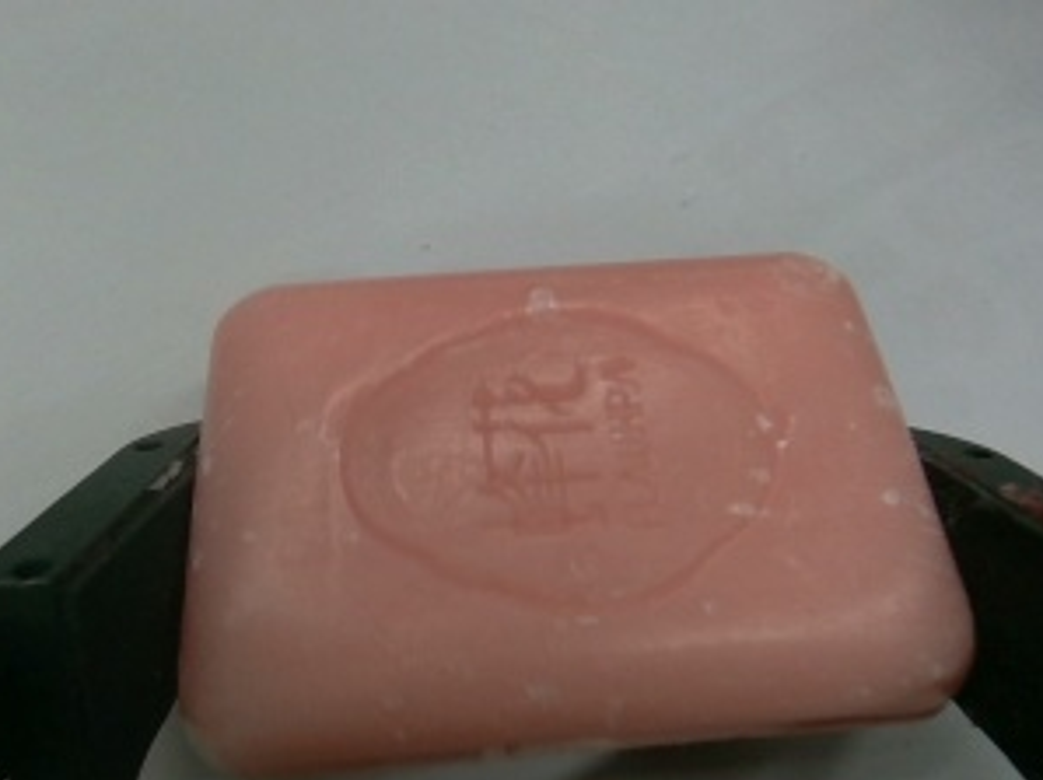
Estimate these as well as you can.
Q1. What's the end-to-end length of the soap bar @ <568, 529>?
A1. 2.7 inches.

